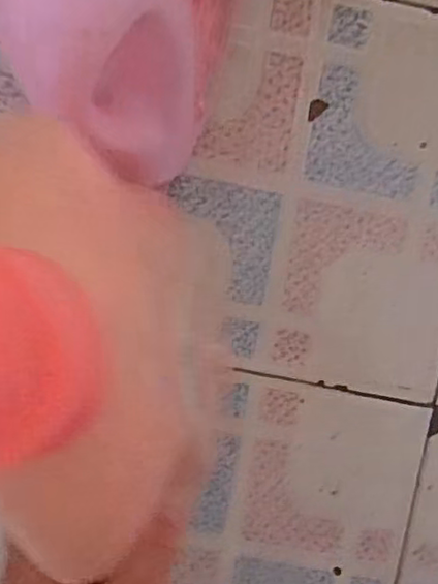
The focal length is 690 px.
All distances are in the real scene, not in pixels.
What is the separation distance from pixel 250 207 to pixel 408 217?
0.348 ft

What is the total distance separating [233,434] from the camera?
18.50 inches

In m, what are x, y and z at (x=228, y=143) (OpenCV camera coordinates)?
(0.009, -0.093, 0.488)

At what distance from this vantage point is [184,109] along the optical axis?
1.421 ft

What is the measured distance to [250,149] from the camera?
0.49 metres

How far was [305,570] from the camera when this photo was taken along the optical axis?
45.4 centimetres

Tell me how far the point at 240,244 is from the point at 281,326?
2.35 inches

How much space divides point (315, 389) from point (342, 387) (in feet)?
0.06

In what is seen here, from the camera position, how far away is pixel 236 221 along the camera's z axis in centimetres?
48.0

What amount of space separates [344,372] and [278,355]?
47mm

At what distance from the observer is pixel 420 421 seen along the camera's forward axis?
0.46 meters

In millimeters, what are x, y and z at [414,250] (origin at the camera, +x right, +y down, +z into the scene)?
(133, -28, 471)

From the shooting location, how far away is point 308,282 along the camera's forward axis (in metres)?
0.47

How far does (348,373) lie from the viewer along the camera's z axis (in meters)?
0.47

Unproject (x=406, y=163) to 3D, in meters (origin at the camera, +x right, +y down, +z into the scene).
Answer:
(0.126, -0.083, 0.477)

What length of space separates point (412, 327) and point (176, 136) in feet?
0.63

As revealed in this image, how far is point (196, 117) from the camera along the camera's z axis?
17.90 inches
